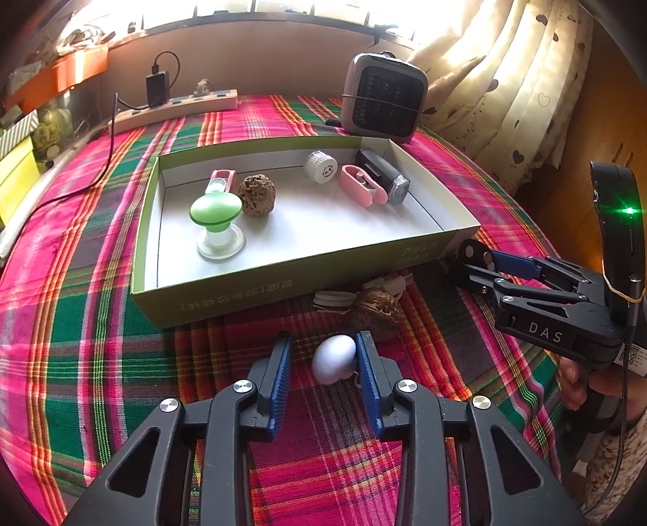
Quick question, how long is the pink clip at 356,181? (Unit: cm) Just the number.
4.7
